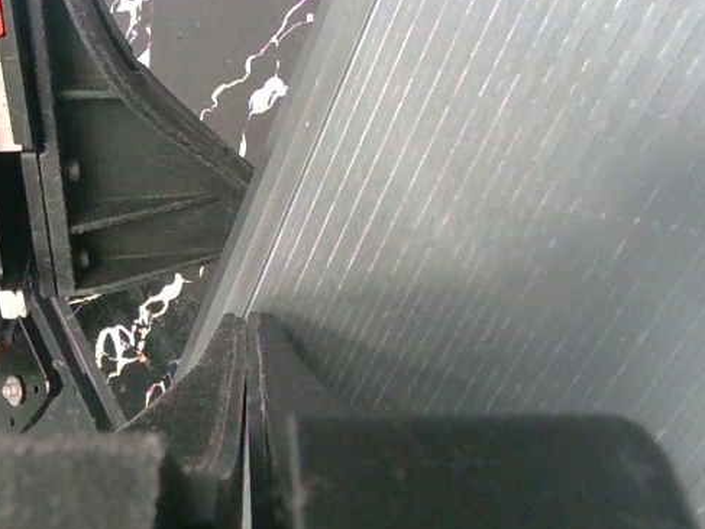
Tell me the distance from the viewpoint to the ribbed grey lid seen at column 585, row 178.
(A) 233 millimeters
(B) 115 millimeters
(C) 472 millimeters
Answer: B
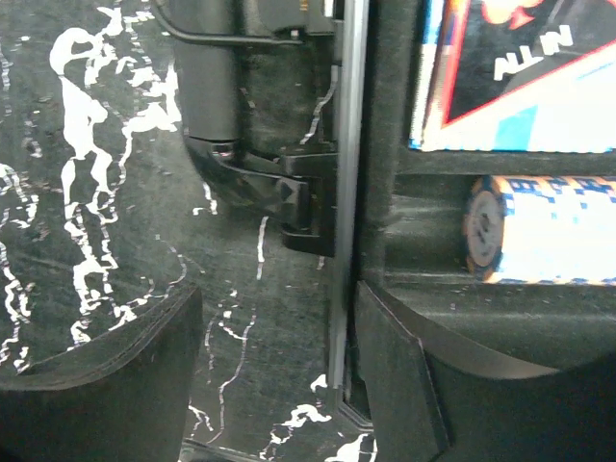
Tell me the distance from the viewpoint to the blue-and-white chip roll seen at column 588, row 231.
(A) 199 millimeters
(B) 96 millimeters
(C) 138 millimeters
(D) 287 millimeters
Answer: C
